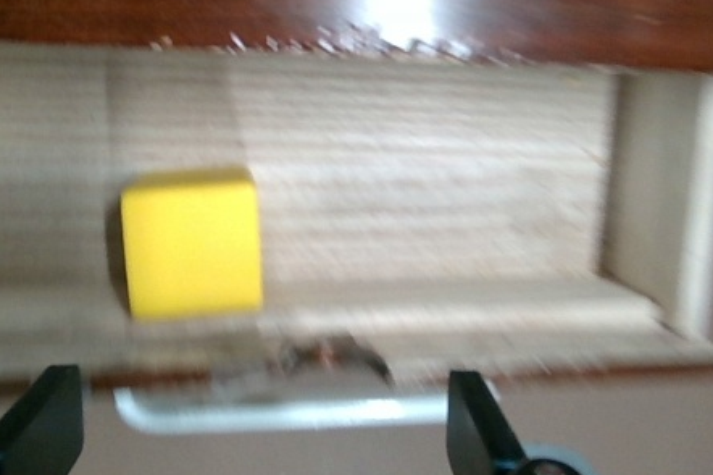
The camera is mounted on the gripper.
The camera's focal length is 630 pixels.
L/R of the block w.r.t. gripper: left
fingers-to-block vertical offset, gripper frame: up by 18 millimetres
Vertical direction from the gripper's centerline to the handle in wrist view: down
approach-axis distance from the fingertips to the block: 75 millimetres
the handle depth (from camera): 257 millimetres
